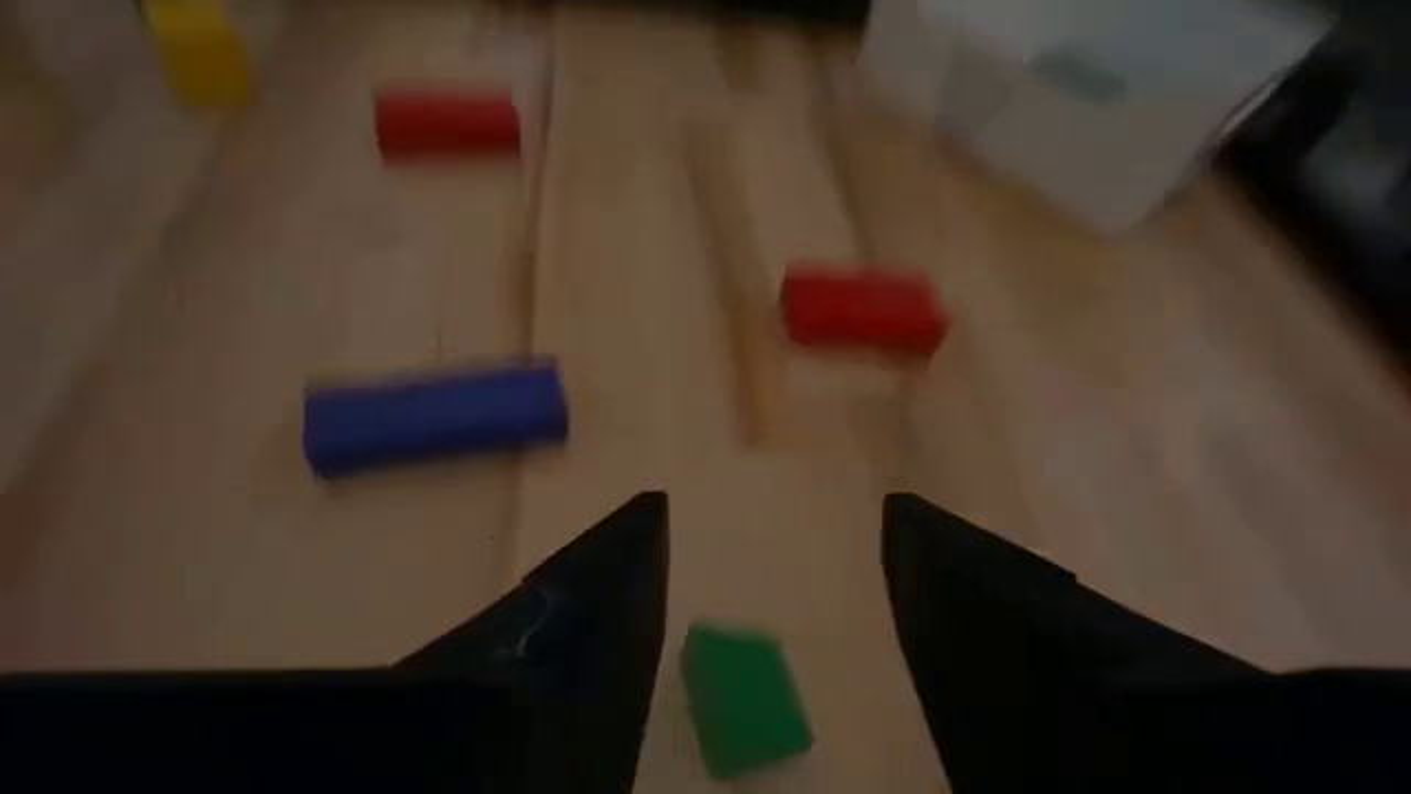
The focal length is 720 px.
camera range to the yellow block at <201, 56> (inches): 12.2
length (the red bar at <860, 305>) (inches): 2.6
front-most of the small green block at <739, 695>, the blue bar at <435, 415>: small green block
depth at the red bar at <860, 305> (inches): 10.7
the red bar at <860, 305> width, estimated (inches): 1.4
